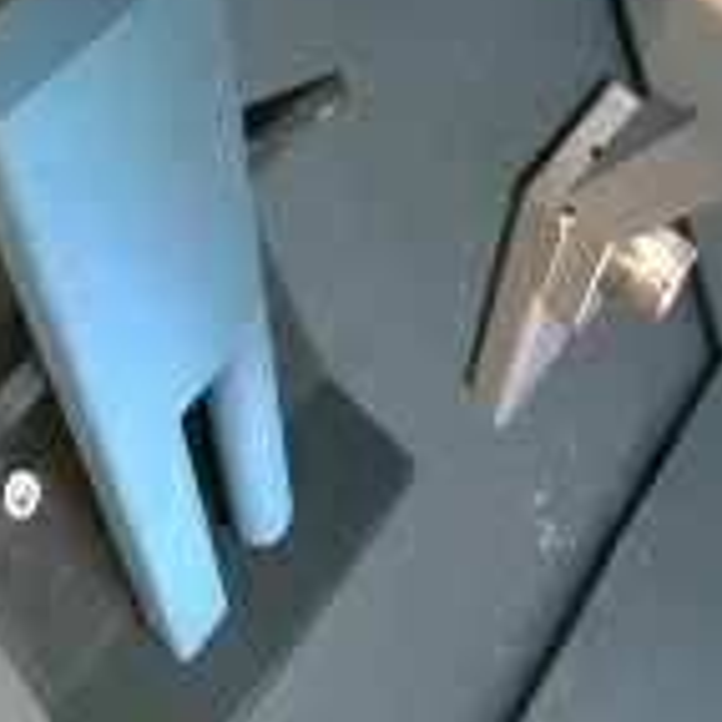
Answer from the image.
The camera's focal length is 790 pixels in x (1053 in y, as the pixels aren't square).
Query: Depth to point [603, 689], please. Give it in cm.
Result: 35 centimetres
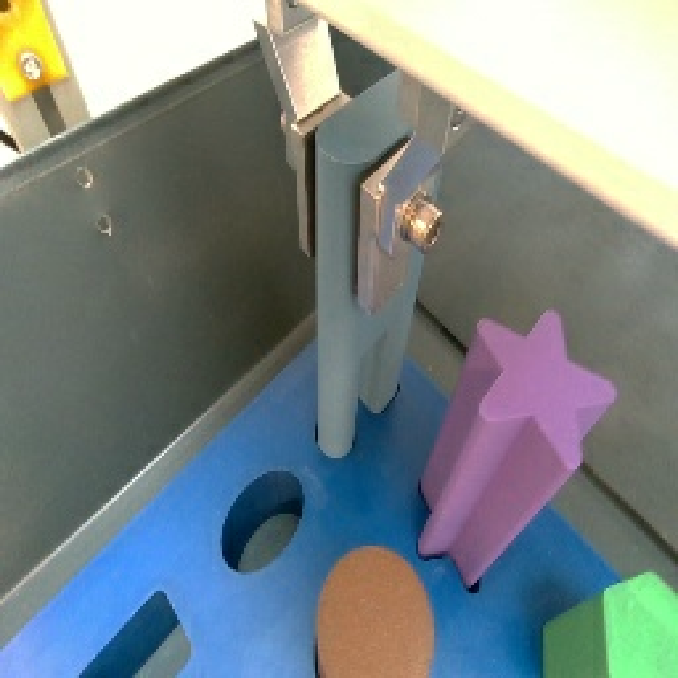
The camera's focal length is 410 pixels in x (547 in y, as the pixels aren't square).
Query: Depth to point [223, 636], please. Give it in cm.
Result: 18 centimetres
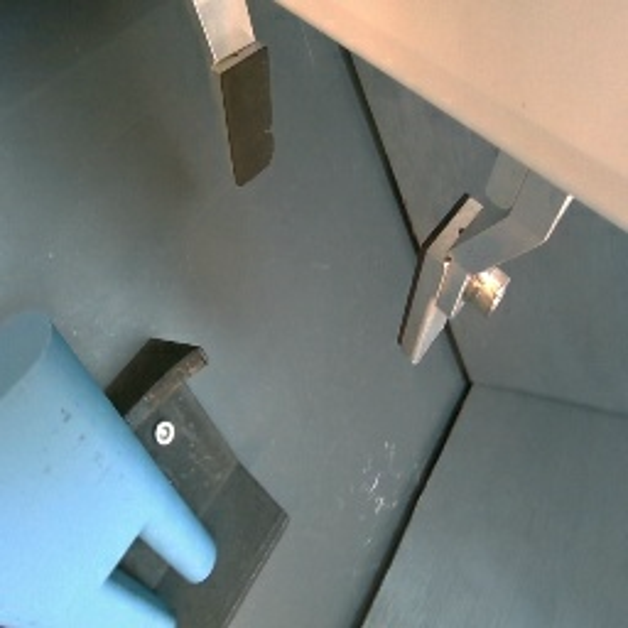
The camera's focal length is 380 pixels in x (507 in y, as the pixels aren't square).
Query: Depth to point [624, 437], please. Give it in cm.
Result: 36 centimetres
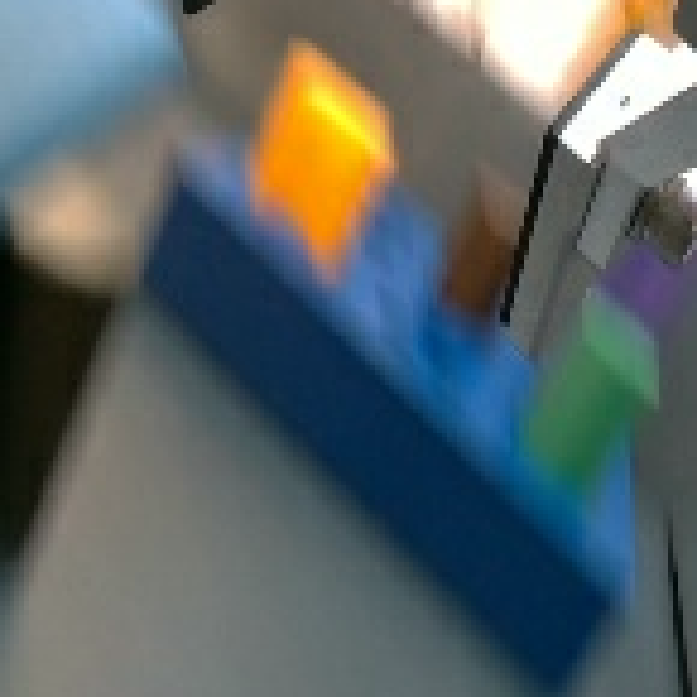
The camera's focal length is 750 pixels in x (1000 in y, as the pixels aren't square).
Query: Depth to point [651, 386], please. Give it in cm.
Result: 31 centimetres
